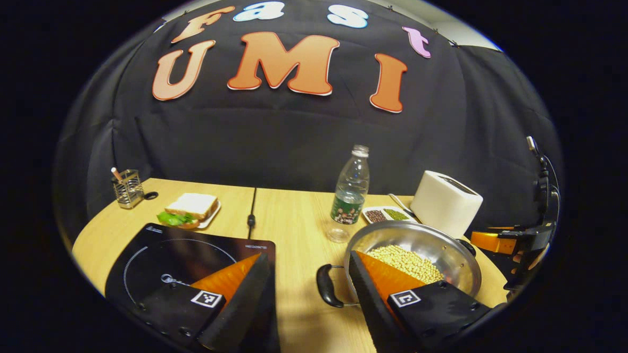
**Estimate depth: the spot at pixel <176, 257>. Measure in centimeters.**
17.5 centimeters

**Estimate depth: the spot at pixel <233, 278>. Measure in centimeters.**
9.0 centimeters

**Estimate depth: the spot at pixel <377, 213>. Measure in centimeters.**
46.0 centimeters

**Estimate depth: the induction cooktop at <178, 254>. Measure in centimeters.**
18.2 centimeters

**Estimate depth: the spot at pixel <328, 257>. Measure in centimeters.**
31.9 centimeters

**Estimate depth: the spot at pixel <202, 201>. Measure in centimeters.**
35.4 centimeters

